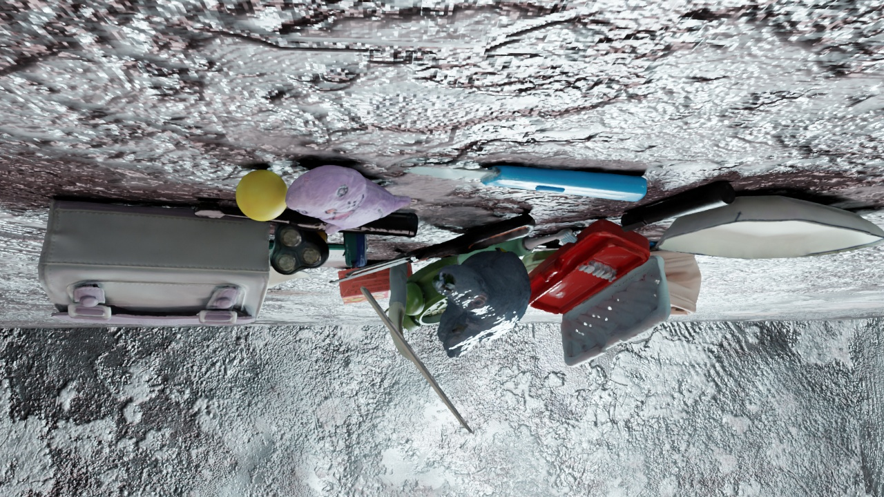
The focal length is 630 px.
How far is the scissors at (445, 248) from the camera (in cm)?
68.6
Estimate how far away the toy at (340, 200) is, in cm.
51.1
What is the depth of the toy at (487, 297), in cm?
76.5
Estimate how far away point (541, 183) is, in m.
0.500
